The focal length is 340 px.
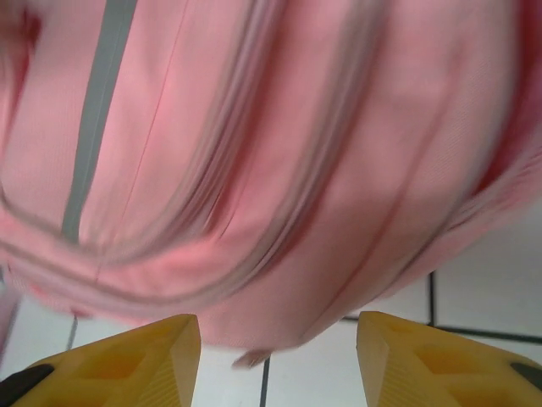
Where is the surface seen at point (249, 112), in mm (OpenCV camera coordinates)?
(-8, -34, 121)

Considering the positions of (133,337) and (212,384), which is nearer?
(133,337)

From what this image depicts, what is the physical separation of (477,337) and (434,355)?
0.437ft

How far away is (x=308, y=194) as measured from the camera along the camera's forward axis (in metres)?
0.122

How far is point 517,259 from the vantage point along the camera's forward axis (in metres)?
0.177

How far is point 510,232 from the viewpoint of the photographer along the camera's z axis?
182mm

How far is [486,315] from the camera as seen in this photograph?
175 millimetres

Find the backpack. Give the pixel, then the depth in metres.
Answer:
(279, 153), 0.122 metres

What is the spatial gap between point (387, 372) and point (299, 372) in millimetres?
155

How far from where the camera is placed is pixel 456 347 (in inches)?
2.73

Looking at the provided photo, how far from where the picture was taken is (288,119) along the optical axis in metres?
0.121

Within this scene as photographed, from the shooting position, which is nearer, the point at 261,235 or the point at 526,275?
the point at 261,235

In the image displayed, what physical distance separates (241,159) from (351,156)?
1.60 inches

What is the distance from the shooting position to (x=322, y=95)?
11.6cm

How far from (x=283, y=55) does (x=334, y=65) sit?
1.9 centimetres

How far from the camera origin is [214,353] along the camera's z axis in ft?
0.777

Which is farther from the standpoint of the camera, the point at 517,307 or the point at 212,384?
the point at 212,384

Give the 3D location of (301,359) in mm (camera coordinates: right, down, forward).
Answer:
(20, 96, 210)
